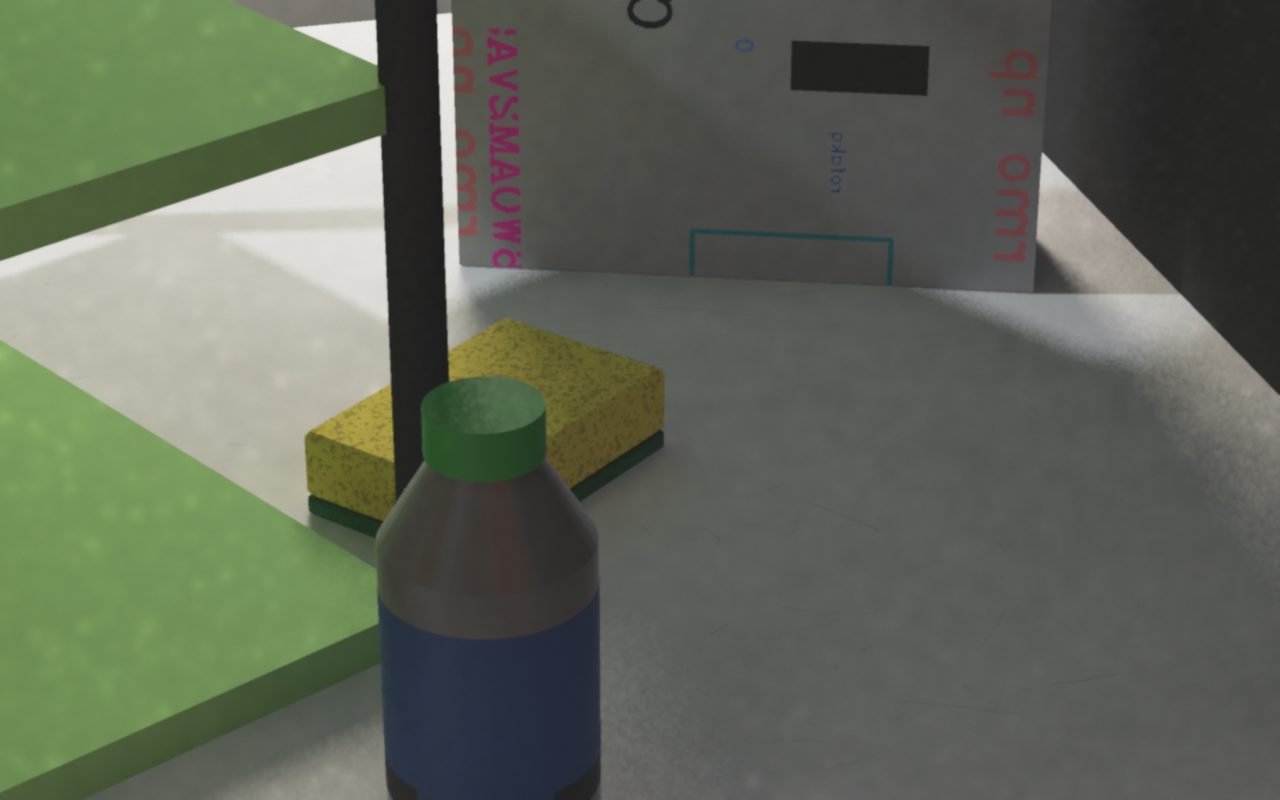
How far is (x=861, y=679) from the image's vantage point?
867 millimetres

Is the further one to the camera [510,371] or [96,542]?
[510,371]

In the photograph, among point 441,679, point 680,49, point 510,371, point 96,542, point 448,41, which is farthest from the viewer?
point 448,41

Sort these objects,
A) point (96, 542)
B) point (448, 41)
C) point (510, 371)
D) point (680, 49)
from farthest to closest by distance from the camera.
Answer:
point (448, 41) → point (680, 49) → point (510, 371) → point (96, 542)

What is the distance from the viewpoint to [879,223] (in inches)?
42.56

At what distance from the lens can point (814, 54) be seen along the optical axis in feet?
3.461

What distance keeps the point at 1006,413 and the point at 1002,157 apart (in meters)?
0.104

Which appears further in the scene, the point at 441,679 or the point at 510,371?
the point at 510,371

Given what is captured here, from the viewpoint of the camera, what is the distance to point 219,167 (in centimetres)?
77.4

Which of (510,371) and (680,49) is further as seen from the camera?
(680,49)

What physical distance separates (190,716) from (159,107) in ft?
0.537

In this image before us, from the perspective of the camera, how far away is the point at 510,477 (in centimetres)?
74.4

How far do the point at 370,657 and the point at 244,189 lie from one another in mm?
341

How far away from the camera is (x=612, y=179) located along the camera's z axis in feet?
3.559

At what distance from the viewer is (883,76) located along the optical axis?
41.57 inches

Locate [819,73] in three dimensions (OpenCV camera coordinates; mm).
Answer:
(61, -111, 1058)

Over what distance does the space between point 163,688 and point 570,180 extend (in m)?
0.310

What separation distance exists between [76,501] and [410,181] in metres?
0.183

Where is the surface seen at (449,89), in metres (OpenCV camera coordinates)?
(-0.077, -0.125, 1.256)

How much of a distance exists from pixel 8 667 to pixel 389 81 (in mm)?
194

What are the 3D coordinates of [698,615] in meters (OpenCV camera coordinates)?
(0.017, 0.062, 0.897)

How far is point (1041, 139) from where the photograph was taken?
1060mm

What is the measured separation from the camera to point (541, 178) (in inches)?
42.82
